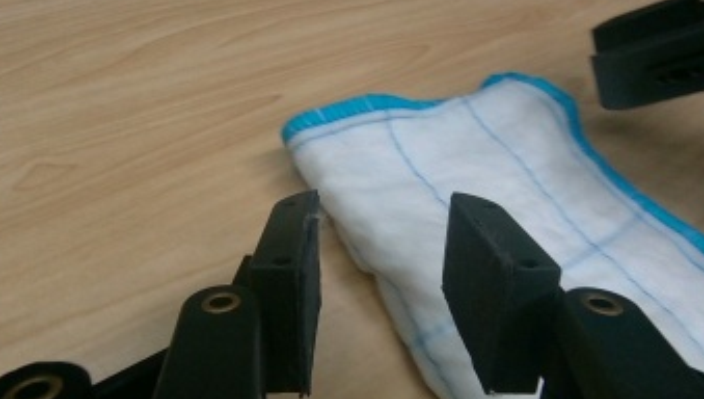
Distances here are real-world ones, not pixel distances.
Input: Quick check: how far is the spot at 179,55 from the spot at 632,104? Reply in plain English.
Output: From the spot at 179,55 to the spot at 632,104 it is 203 millimetres.
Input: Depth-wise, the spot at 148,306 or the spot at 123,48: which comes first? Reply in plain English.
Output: Of the spot at 148,306 and the spot at 123,48, the camera is closer to the spot at 148,306.
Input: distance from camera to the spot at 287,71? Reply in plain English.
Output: From the look of it, the spot at 287,71 is 227 millimetres from the camera.
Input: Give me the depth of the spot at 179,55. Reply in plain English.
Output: The distance from the camera to the spot at 179,55 is 223 millimetres.
